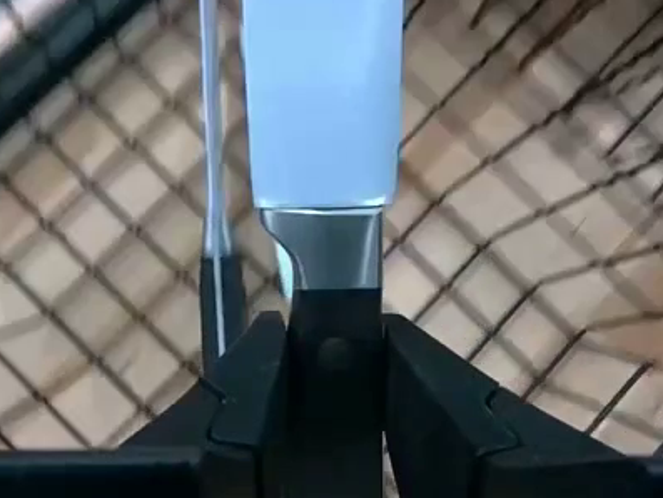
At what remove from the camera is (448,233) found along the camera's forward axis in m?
0.242

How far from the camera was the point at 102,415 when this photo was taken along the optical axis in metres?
0.215

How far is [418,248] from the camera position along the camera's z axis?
0.240 meters

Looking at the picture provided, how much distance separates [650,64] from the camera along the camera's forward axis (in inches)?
10.35

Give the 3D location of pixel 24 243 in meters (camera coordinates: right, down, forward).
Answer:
(-0.130, -0.003, 0.216)

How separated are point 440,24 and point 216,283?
0.155 m

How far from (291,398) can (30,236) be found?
0.178 meters

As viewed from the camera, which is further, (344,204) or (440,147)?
(440,147)

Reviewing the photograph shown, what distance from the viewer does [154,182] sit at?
22.6cm

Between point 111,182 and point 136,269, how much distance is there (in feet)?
0.127

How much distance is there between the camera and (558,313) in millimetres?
247

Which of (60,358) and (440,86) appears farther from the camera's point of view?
(440,86)

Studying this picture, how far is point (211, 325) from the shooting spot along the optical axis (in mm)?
204

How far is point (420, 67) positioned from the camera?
0.249 metres

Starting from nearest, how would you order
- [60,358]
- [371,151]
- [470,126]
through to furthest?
1. [371,151]
2. [60,358]
3. [470,126]

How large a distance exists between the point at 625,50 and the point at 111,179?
241 mm

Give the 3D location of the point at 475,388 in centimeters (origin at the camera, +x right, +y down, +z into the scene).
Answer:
(1.9, 1.9, 7.6)

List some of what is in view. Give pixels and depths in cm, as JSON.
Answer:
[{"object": "black-handled steel knife", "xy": [319, 66], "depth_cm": 8.1}, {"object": "black handle", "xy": [326, 450], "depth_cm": 8.9}]
